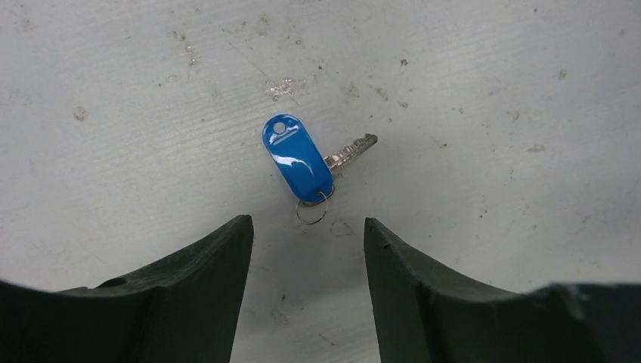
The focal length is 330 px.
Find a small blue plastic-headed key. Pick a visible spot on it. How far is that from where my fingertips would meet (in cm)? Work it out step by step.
Where the fingertips would meet: pixel (307, 223), depth ≈ 14.9 cm
Small blue plastic-headed key: pixel (292, 150), depth ≈ 16.4 cm
Forward = object depth - fingertip depth = 16.4 - 14.9 = 1.5 cm
Right of the fingertips ≈ -0.8 cm
Down from the fingertips ≈ -3.4 cm
Total distance = √(forward² + right² + down²) = √(1.5² + (-0.8)² + (-3.4)²) = 3.8 cm
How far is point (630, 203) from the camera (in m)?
0.196
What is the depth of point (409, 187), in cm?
18.0
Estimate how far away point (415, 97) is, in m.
0.176
